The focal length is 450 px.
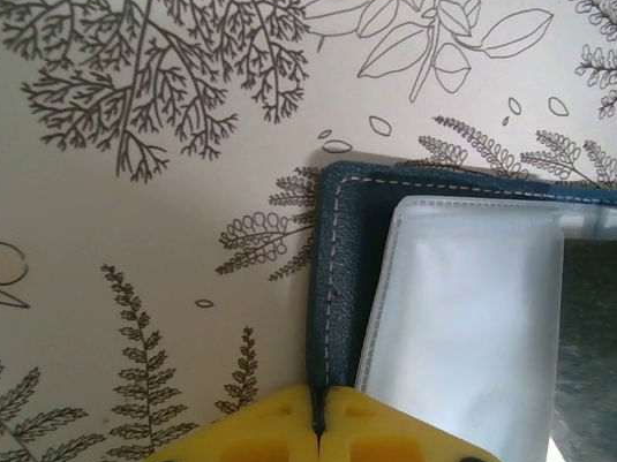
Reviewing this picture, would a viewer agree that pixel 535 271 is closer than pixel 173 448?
No

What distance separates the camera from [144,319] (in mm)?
81

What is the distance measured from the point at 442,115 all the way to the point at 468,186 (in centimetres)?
1.6

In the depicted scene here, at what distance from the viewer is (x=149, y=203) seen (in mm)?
78

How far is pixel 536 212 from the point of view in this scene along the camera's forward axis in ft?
0.338

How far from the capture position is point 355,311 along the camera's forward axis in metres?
0.092

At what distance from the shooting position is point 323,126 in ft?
0.287

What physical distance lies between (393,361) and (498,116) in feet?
0.194

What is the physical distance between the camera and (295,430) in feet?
0.232

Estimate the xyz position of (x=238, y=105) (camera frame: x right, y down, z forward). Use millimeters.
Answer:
(-13, -22, 81)

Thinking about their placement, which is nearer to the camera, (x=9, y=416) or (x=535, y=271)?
(x=9, y=416)

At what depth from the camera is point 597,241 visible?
0.105 metres

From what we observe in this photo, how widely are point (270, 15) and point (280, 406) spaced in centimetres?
7.0

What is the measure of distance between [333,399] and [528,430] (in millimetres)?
60

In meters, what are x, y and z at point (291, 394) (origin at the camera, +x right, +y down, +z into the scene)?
(-0.003, 0.031, 0.085)

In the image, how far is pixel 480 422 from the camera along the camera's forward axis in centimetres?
10.4

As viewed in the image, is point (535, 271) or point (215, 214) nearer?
point (215, 214)
